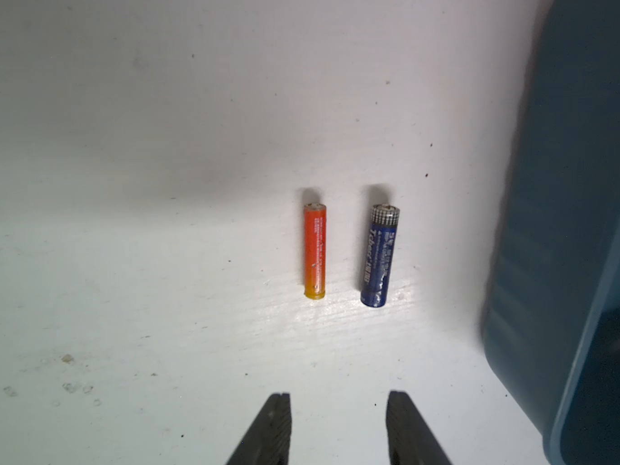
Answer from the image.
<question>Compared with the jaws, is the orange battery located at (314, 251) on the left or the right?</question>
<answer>left</answer>
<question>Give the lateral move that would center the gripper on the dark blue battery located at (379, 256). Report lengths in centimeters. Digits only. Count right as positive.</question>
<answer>1.8</answer>
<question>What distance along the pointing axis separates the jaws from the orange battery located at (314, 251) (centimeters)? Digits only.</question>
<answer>5.8</answer>
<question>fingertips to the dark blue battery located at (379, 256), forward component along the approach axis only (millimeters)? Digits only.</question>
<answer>62</answer>
